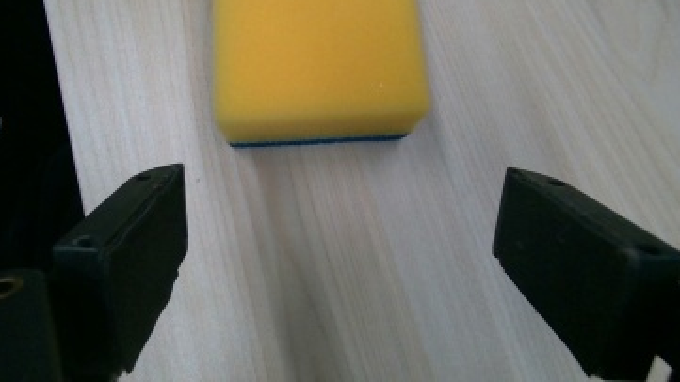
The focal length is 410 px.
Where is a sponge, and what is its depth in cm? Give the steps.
Pixel: (319, 34)
Endpoints: (213, 37), (420, 37)
Apparent size = 420 - 213 = 207 px
True size ~ 6.9 cm
Distance = focal length * true size / apparent size = 410 * 6.9 / 207 = 13.7 cm
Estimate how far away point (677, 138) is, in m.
0.166
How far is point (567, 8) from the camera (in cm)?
17.8
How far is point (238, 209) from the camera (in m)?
0.156
